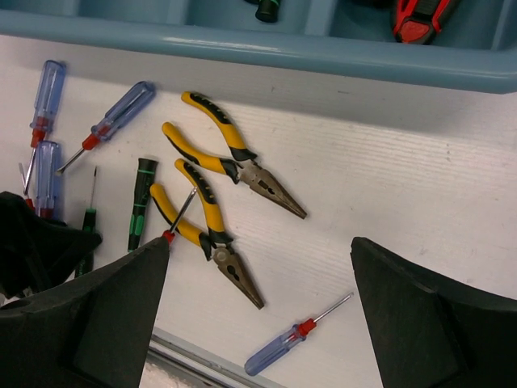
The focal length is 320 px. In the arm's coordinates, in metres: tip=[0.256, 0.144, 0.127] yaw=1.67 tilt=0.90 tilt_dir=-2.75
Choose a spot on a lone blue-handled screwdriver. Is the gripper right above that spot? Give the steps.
Lone blue-handled screwdriver: at (283, 343)
Spot straight below the gripper: (313, 223)
Error right in the picture ≈ -0.027 m
Error up in the picture ≈ -0.107 m
Picture right, in the arm's axes = (cos(yaw), sin(yaw)) = (cos(1.67), sin(1.67)) = (-0.099, 0.995)
Picture up, in the arm's axes = (-sin(yaw), cos(yaw)) = (-0.995, -0.099)
Move = error right * picture right + error up * picture up = -0.027 * (-0.099, 0.995) + (-0.107) * (-0.995, -0.099) = (0.109, -0.016) m
Target = tip + move = (0.256, 0.144) + (0.109, -0.016) = (0.365, 0.128) m
Distance to move = sqrt(0.109^2 + (-0.016)^2) = 0.110 m
Lined up (within 0.02 m)? 0.110 >= 0.02, so no
